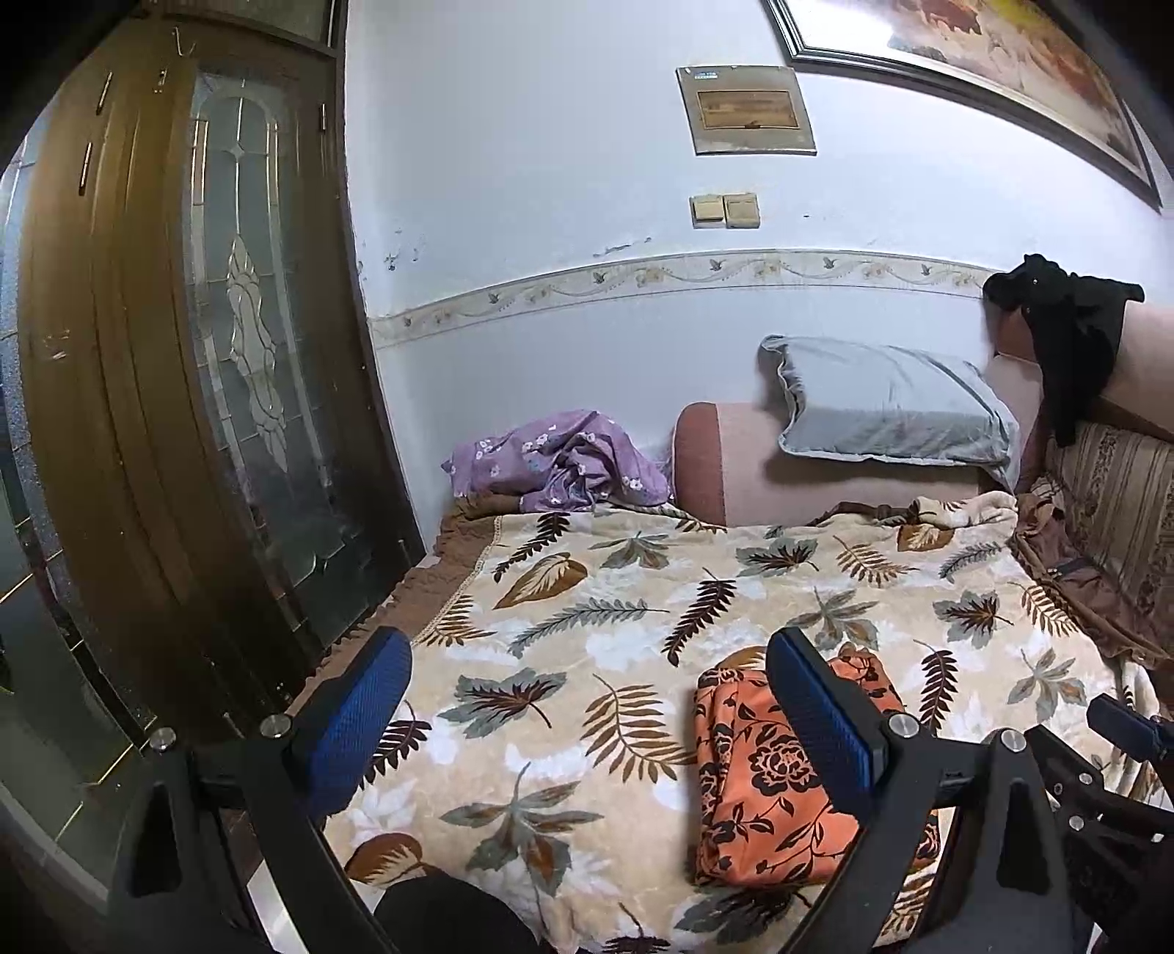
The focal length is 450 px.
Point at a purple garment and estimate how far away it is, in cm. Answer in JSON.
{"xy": [572, 459], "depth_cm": 91.6}
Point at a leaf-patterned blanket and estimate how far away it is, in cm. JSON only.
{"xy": [536, 763], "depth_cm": 43.8}
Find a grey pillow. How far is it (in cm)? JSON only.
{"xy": [858, 402], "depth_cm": 73.6}
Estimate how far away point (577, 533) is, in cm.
90.4
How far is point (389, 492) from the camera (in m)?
1.29
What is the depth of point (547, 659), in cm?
60.0
